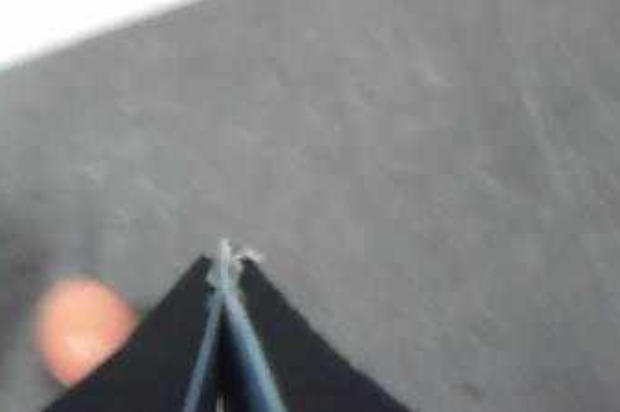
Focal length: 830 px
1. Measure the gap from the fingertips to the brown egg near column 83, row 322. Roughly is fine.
10 inches.
